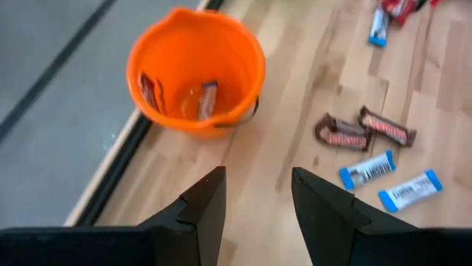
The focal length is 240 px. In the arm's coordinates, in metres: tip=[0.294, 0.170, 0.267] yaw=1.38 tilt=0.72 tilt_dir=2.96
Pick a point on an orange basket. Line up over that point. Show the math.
Orange basket: at (197, 49)
Where the gripper would land: (247, 213)
Gap right in the picture ≈ -0.075 m
Gap up in the picture ≈ 0.229 m
Picture right, in the arm's axes = (cos(yaw), sin(yaw)) = (cos(1.38), sin(1.38)) = (0.190, 0.982)
Picture up, in the arm's axes = (-sin(yaw), cos(yaw)) = (-0.982, 0.190)
Move = gap right × picture right + gap up × picture up = -0.075 × (0.190, 0.982) + 0.229 × (-0.982, 0.190) = (-0.239, -0.030) m
Goal = tip + move = (0.294, 0.170) + (-0.239, -0.030) = (0.055, 0.140) m
Distance to move = √((-0.239)² + (-0.030)²) = 0.241 m
Lined up before the move (within 0.02 m)? 0.241 ≥ 0.02, so no
